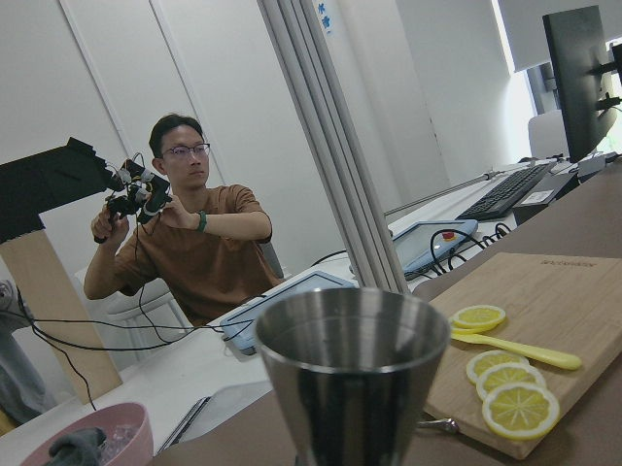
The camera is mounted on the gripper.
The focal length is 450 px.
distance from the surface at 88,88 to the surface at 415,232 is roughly 1.84 m
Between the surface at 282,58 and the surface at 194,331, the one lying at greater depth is the surface at 194,331.
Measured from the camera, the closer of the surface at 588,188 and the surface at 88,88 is the surface at 588,188.
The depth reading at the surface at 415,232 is 1.25 m.
